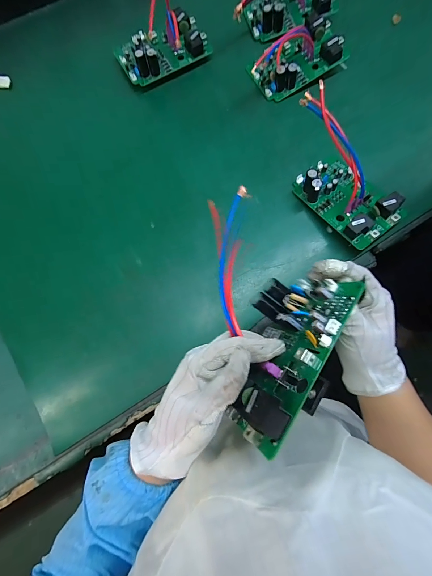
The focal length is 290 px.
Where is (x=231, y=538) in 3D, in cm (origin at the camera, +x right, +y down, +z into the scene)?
(1.0, 15.5, 17.7)

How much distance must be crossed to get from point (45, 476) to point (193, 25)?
76.7 cm

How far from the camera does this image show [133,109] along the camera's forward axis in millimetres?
518

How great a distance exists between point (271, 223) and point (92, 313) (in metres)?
0.309

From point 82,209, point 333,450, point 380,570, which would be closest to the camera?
point 380,570

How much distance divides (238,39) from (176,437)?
69.4 cm

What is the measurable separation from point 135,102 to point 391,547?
653 mm

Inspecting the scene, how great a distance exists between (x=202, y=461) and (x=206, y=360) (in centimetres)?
8.8

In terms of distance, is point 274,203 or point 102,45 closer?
point 274,203

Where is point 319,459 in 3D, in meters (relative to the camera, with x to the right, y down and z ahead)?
(0.083, 0.138, 0.230)

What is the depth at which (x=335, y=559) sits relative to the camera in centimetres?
16.5

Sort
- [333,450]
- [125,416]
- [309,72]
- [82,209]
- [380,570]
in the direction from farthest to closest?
[309,72] → [82,209] → [125,416] → [333,450] → [380,570]

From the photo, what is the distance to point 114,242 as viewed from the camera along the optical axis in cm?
44.8

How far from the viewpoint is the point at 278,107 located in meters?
0.511

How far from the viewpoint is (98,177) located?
0.479 m

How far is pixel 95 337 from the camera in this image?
1.382 ft

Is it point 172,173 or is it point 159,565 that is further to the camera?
point 172,173

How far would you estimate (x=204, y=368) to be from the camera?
23.7 centimetres

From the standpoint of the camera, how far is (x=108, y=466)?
255 mm

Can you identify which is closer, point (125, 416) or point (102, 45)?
point (125, 416)

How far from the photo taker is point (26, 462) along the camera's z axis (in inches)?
15.27

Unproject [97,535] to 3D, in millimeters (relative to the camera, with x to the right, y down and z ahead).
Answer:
(-99, 207, 240)

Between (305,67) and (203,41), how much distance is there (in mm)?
190
